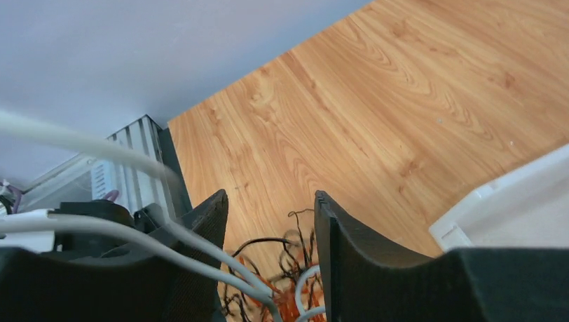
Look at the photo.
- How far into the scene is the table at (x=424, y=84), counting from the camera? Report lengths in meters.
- It's 0.434 m away.
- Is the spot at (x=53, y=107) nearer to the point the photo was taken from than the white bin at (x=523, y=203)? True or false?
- False.
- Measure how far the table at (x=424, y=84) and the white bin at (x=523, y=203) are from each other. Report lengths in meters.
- Close to 0.202 m.
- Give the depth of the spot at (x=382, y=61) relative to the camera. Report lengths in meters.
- Approximately 0.480 m.
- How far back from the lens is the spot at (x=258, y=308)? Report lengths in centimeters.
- It's about 34.7 cm away.
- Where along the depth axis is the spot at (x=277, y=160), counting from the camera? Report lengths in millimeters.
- 444 mm, roughly.
